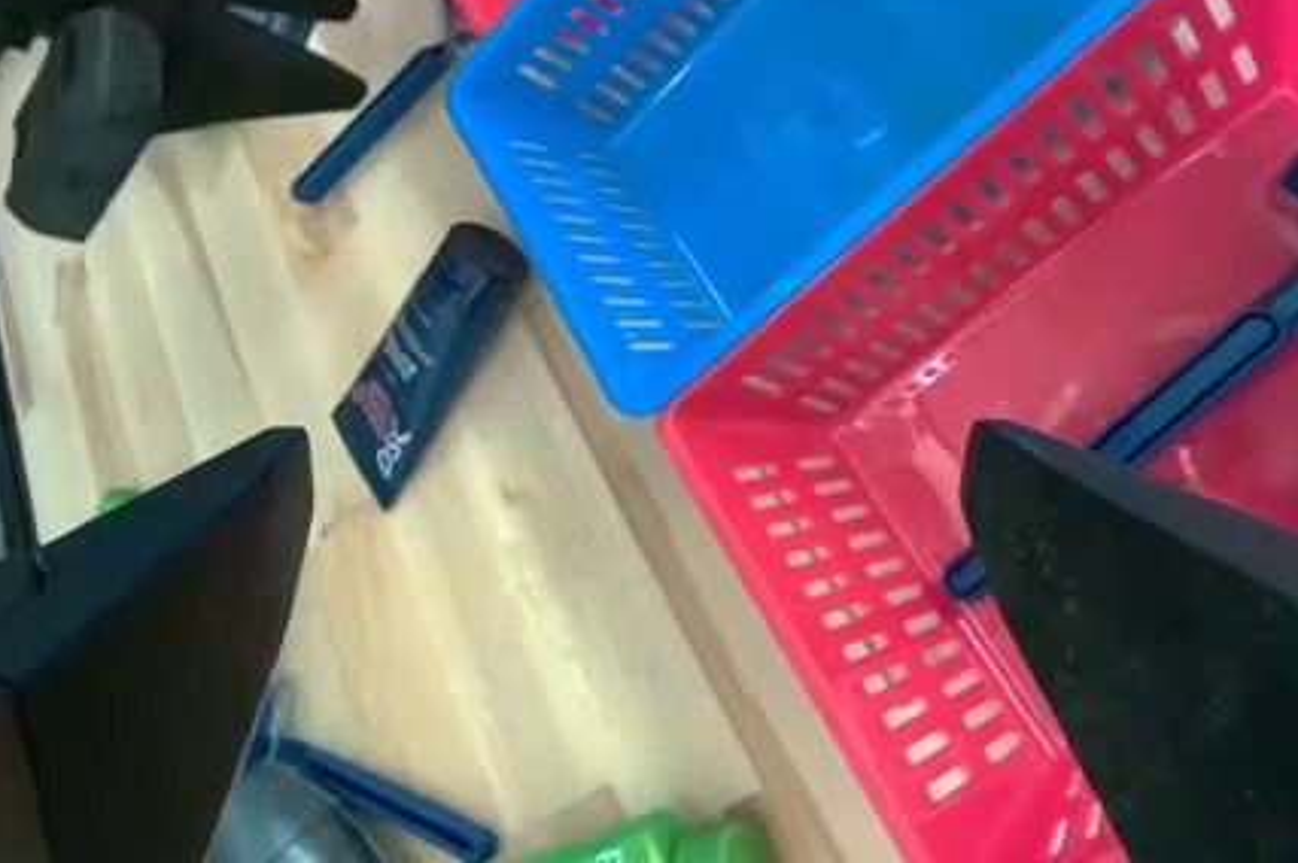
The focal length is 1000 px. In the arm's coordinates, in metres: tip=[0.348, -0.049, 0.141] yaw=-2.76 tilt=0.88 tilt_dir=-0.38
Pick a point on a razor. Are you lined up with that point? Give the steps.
Razor: at (1287, 302)
Where the gripper would land, going straight down: (1044, 499)
Offset right in the image ≈ 0.049 m
Offset up in the image ≈ 0.036 m
Image right, in the arm's axes = (cos(yaw), sin(yaw)) = (cos(-2.76), sin(-2.76)) = (-0.928, -0.372)
Image up, in the arm's axes = (-sin(yaw), cos(yaw)) = (0.372, -0.928)
Move = offset right × image right + offset up × image up = 0.049 × (-0.928, -0.372) + 0.036 × (0.372, -0.928) = (-0.032, -0.052) m
Goal = tip + move = (0.348, -0.049) + (-0.032, -0.052) = (0.316, -0.101) m
Length of the move = √((-0.032)² + (-0.052)²) = 0.061 m
Lined up (within 0.02 m)? 0.061 ≥ 0.02, so no
